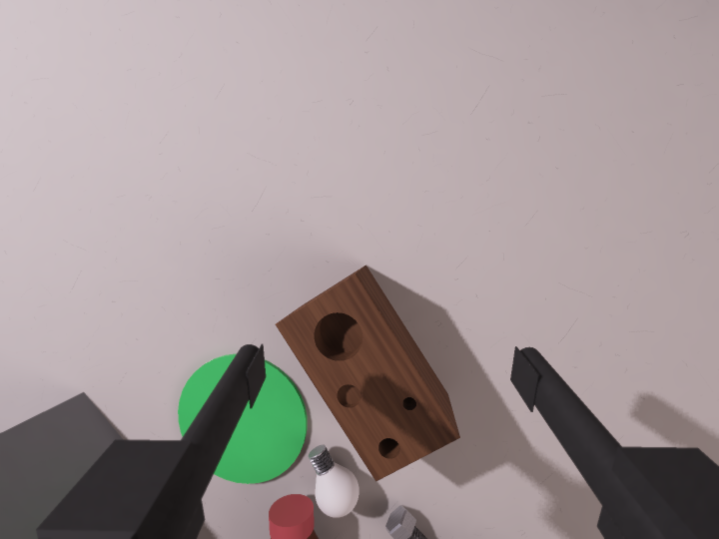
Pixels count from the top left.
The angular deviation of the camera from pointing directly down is 9 deg.
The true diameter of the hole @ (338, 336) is 1 inch.
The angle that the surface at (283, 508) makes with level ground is 90 deg.
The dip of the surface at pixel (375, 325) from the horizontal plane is 0 deg.
